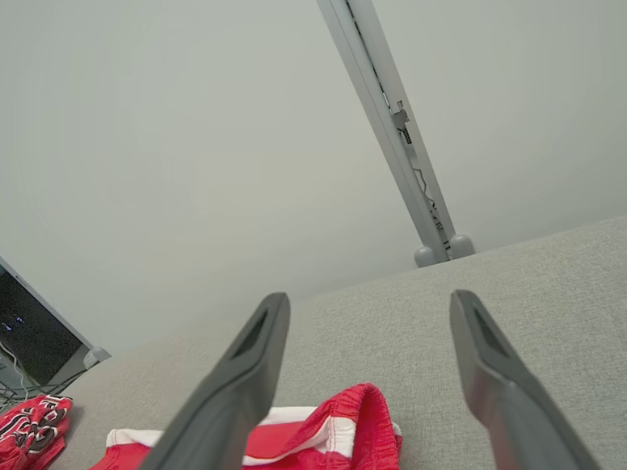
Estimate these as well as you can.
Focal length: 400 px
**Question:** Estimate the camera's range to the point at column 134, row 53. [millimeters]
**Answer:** 726 millimeters

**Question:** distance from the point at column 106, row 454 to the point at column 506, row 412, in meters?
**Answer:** 0.450 meters

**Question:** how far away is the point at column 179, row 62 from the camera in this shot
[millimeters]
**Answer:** 714 millimeters

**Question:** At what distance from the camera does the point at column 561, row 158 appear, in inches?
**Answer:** 23.8 inches

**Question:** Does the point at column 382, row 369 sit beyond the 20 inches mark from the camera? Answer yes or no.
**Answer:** no

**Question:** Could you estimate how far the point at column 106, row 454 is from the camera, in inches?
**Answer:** 15.7 inches

